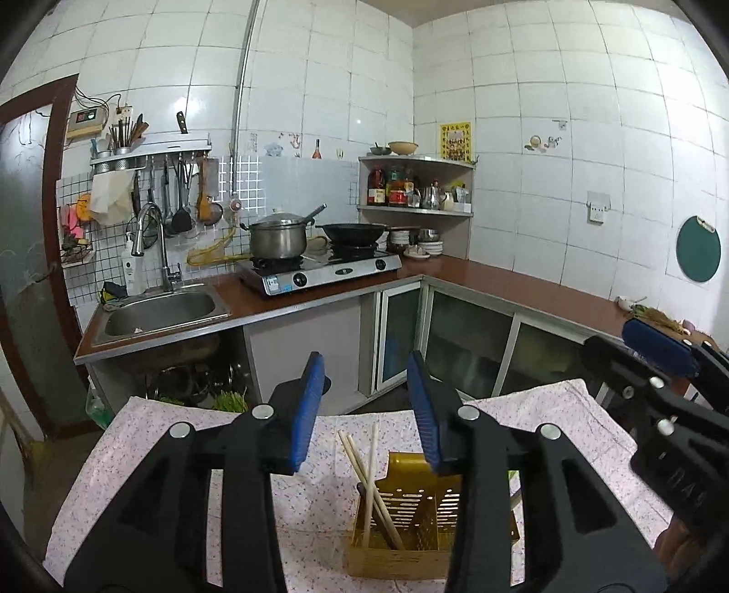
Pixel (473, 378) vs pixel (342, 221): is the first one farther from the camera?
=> No.
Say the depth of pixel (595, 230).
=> Pixel (595, 230) sits about 112 centimetres away.
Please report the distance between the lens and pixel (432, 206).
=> It's about 164 centimetres away.
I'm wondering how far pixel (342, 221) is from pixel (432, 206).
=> It's about 57 centimetres.
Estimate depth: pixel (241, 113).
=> 111 centimetres or so.
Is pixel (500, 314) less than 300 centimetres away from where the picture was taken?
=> Yes.
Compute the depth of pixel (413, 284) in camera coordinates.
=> Roughly 139 centimetres from the viewpoint.
